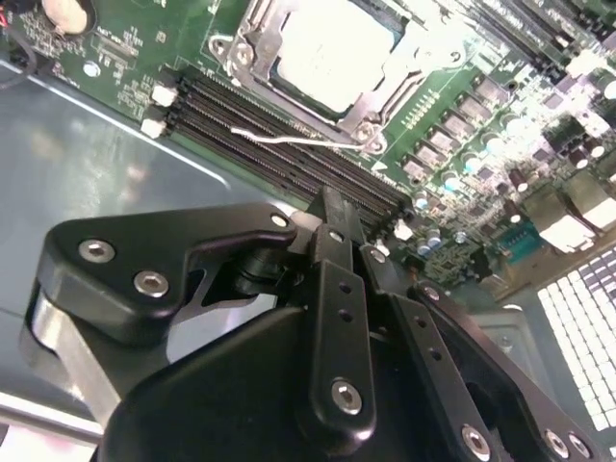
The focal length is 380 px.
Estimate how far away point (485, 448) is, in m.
0.065
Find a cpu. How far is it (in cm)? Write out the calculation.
Position in the image: (331, 48)
Endpoints: (289, 22), (378, 81)
Span in the image = √((378 - 289)² + (81 - 22)²) = 107 px
Actual span ≈ 4.8 cm
Depth = focal length · actual span / span in the image = 380 · 4.8 / 107 = 17.0 cm
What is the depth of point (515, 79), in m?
0.177
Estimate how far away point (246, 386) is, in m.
0.066
